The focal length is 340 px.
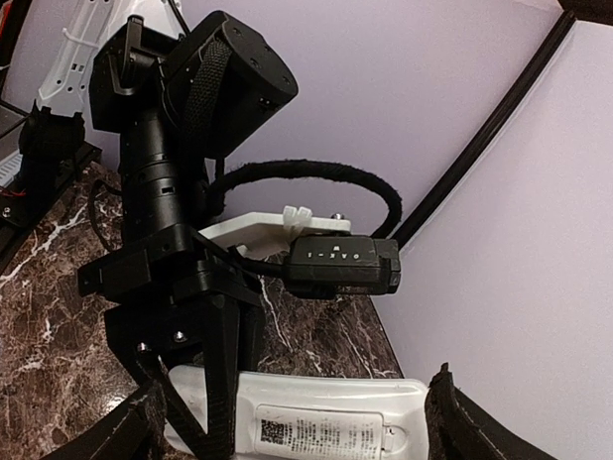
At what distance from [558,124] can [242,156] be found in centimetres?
69.5

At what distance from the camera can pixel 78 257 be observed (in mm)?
386

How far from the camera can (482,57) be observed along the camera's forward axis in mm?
646

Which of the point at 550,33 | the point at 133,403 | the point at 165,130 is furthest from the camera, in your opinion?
the point at 550,33

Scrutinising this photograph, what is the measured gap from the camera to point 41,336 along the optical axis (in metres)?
0.271

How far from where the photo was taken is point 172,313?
0.137 metres

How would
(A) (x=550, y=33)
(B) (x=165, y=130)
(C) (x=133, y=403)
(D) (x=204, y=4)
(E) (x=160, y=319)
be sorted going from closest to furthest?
(C) (x=133, y=403) → (E) (x=160, y=319) → (B) (x=165, y=130) → (D) (x=204, y=4) → (A) (x=550, y=33)

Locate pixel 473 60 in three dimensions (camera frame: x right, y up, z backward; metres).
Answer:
(0.386, 0.385, -0.649)

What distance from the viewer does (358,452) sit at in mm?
119

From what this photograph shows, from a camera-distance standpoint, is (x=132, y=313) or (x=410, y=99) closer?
(x=132, y=313)

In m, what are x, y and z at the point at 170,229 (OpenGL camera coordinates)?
(-0.054, 0.000, -0.128)

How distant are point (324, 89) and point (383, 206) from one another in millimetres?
326

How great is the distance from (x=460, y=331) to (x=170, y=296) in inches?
24.67

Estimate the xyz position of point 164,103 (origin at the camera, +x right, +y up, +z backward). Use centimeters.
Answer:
(-7.6, 6.8, -16.4)

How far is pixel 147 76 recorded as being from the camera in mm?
183

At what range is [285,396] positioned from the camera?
0.137m

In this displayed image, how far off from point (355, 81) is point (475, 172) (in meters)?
0.367

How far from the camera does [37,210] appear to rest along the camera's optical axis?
37.2cm

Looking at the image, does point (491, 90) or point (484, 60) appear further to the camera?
point (491, 90)

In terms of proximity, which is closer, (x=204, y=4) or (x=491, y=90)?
(x=204, y=4)

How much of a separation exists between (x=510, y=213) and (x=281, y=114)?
514 millimetres

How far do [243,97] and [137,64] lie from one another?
0.098m

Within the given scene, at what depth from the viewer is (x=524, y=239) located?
0.574 metres
